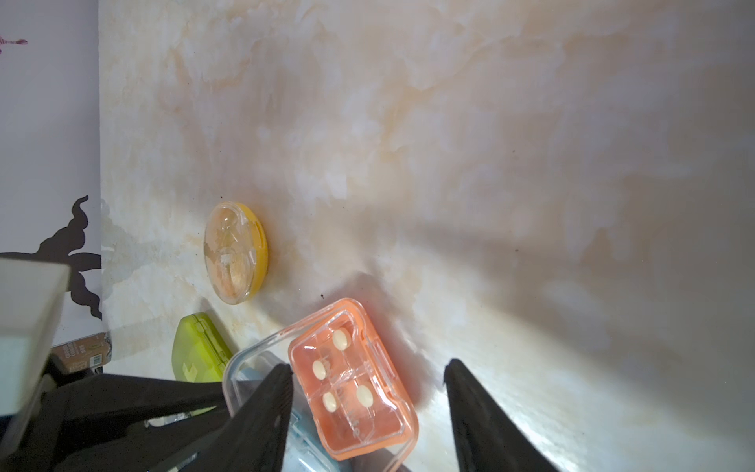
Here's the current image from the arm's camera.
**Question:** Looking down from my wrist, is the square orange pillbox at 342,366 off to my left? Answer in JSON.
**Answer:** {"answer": true}

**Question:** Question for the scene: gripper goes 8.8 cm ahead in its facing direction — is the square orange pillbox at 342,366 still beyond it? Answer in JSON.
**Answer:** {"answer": false}

